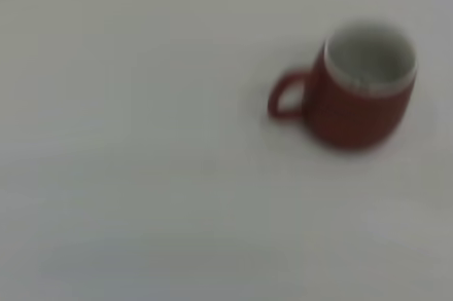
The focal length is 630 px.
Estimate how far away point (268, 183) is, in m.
0.578
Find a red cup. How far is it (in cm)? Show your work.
Pixel: (345, 85)
Edges: (320, 139), (375, 22)
Size in pixels = √((375 - 320)² + (139 - 22)²) = 129 px
True size ≈ 11.1 cm
Distance = focal length · true size / size in pixels = 630 · 11.1 / 129 = 54.2 cm
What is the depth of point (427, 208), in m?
0.566
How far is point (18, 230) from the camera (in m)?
0.560
